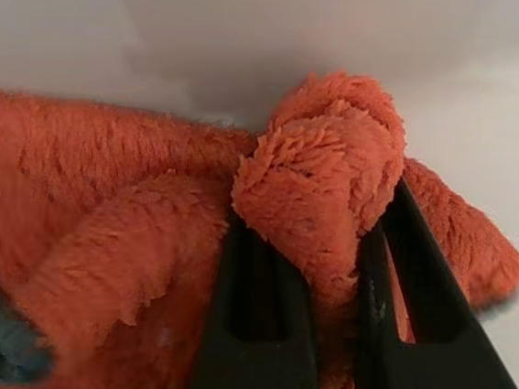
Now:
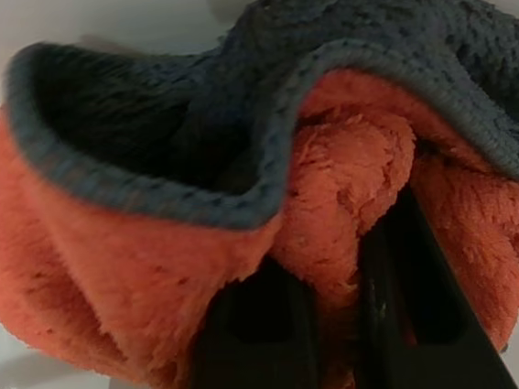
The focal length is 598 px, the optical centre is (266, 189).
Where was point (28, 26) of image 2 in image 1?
out of view
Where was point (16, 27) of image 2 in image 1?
out of view
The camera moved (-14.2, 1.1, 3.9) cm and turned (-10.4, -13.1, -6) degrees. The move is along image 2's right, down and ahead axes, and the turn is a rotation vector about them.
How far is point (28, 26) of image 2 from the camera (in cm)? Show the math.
Same point in image 1: out of view, so can't triangulate
Depth by eye: about 12.1 cm
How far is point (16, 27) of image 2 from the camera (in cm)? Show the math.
Same point in image 1: out of view, so can't triangulate
Depth by eye: about 12.1 cm
